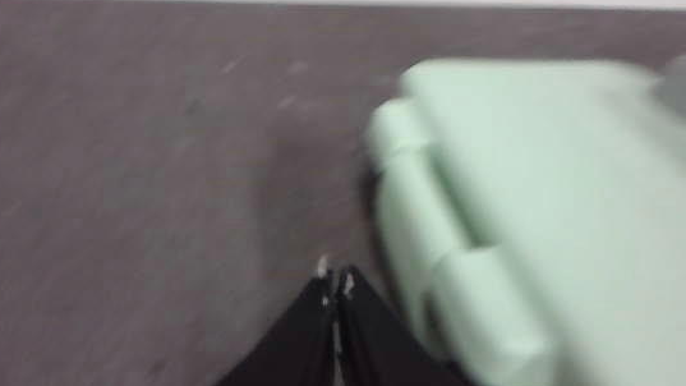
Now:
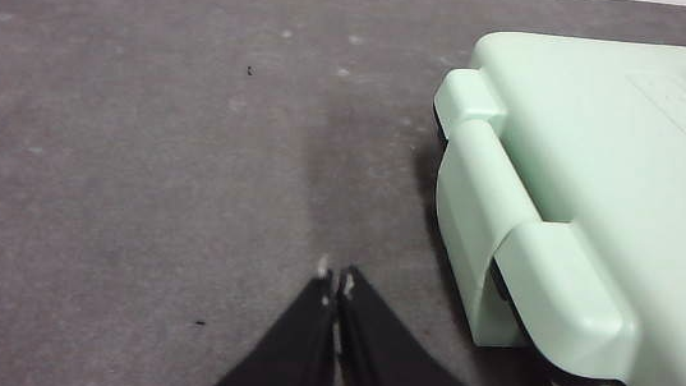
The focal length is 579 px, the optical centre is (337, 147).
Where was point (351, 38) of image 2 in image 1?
[292, 67]
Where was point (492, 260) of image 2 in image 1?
[424, 289]
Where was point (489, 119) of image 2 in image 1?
[420, 149]
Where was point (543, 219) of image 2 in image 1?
[471, 243]
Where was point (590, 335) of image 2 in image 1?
[517, 355]
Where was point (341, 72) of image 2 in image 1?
[284, 102]
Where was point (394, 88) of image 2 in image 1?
[336, 115]
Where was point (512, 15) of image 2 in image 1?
[446, 32]
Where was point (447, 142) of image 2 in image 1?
[382, 174]
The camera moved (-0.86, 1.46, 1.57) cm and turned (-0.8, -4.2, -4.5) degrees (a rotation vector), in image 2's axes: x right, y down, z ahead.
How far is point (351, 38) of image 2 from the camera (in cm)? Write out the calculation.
Same point in image 1: (292, 67)
Lens distortion: small
Corrected for the turn = (292, 67) rotated by (0.8, 4.2, 4.5) degrees = (341, 57)
Disparity in y = 57 − 38 = 19 px
Pixels from centre = 57 − 147 = -90 px
Depth = (focal length × move down − pixels from centre × move ahead) / disparity = (579 × 1.46 − (-90) × 1.57) / 19 = (845.34 − (-141.3)) / 19 = 986.64 / 19 = 51.9 cm
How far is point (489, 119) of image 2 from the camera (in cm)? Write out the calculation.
Same point in image 1: (420, 149)
Lens distortion: small
Corrected for the turn = (420, 149) rotated by (0.8, 4.2, 4.5) degrees = (464, 149)
Disparity in y = 149 − 119 = 30 px
Pixels from centre = 149 − 147 = 2 px
Depth = (focal length × move down − pixels from centre × move ahead) / disparity = (579 × 1.46 − 2 × 1.57) / 30 = (845.34 − 3.14) / 30 = 842.2 / 30 = 28.1 cm
